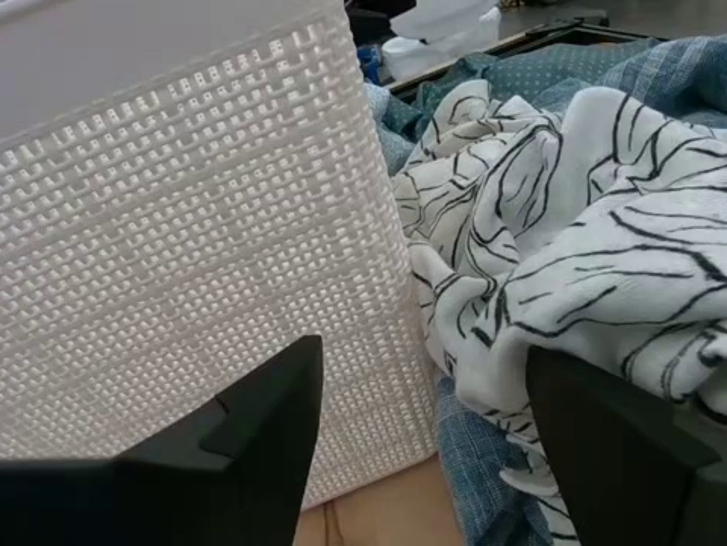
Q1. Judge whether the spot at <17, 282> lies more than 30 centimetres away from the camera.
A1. No

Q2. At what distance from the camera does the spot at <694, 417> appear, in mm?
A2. ~69 millimetres

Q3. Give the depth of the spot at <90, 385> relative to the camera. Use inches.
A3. ~6.4 inches

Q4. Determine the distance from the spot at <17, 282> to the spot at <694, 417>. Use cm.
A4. ~16.2 centimetres

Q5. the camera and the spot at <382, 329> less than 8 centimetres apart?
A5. No

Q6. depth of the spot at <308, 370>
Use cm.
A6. ~9.0 centimetres

